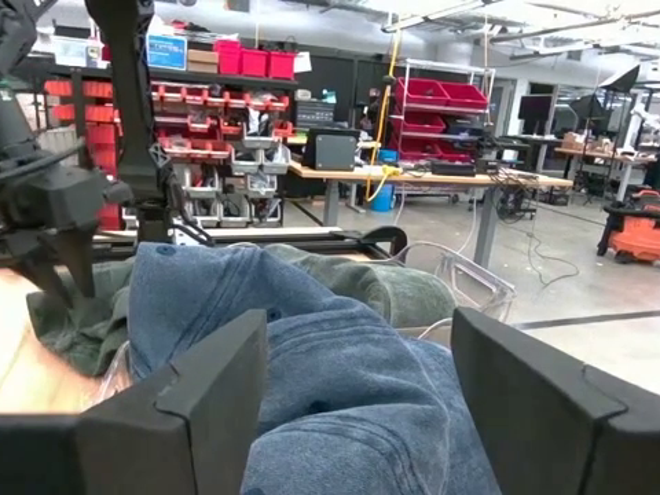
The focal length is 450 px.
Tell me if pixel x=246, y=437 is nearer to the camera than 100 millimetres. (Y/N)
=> Y
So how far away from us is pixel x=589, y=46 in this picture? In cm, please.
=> I'd estimate 529.1 centimetres.
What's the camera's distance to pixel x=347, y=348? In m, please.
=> Close to 0.239 metres.
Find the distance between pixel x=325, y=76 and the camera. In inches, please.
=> Its depth is about 185.2 inches.
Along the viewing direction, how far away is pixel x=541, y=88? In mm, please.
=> Maybe 5540 millimetres.
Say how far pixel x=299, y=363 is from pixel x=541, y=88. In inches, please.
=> It comes to 245.8 inches.
